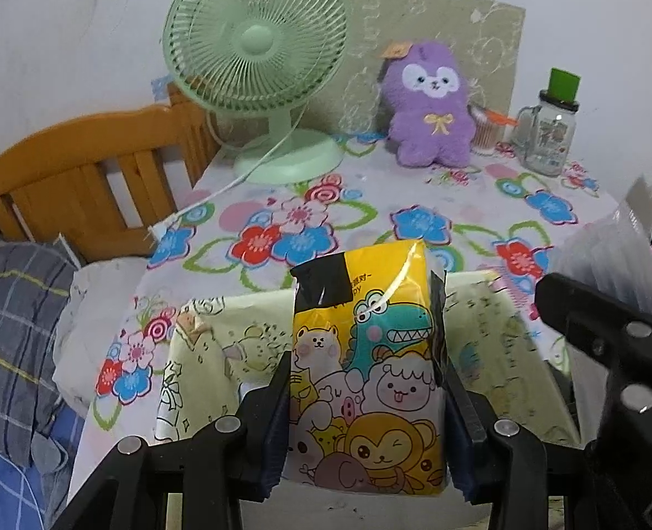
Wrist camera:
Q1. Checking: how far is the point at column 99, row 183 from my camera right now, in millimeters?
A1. ~638 mm

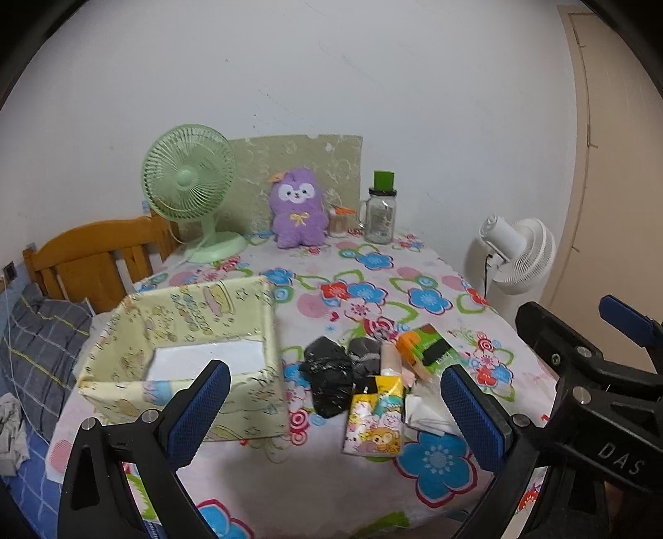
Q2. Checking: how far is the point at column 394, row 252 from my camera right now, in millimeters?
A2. ~615 mm

